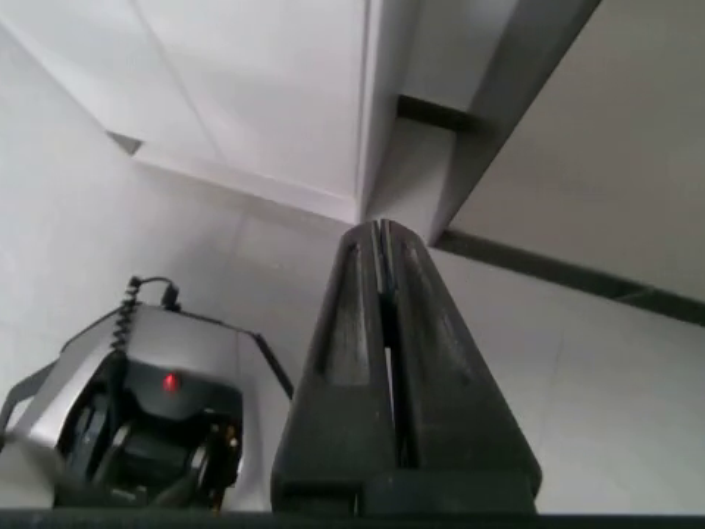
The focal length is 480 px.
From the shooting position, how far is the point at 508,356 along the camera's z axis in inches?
42.60

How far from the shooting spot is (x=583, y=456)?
1.062m

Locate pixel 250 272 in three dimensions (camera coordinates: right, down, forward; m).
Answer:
(-0.221, 0.017, 1.020)

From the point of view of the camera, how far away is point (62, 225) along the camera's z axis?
1.027 metres

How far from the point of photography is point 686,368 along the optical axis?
1.105 meters

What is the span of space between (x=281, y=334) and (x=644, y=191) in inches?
27.82

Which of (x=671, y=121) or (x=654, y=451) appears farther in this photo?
(x=654, y=451)

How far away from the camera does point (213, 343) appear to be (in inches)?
35.87

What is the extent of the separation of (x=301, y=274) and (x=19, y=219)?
633mm

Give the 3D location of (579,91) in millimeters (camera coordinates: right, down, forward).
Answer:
(226, -173, 478)

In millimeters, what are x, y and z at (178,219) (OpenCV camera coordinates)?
(-379, -98, 1027)

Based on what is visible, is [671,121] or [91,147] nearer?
[671,121]

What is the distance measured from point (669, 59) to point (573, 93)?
0.085 m

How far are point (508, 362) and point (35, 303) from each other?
41.36 inches

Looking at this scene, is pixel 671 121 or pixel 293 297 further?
pixel 293 297

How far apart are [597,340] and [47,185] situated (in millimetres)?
1283

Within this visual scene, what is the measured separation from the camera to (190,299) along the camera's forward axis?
102.3cm

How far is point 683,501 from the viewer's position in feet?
3.533

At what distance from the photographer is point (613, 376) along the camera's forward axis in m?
1.096

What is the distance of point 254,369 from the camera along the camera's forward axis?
91.7 centimetres

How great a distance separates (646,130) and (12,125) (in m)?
1.220
